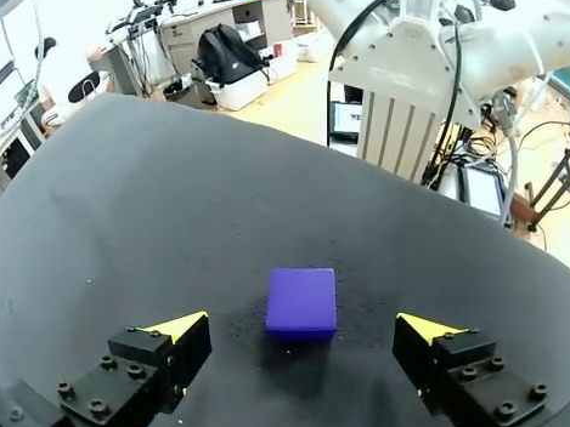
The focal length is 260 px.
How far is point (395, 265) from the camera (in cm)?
14.9
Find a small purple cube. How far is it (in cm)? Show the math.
Position in the image: (302, 300)
Opposite edges: (267, 304), (334, 304)
Size in the image = 334 - 267 = 67 px
Real size ≈ 3.0 cm
Depth = focal length · real size / size in the image = 260 · 3.0 / 67 = 11.6 cm
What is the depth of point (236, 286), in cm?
14.7
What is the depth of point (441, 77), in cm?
30.3
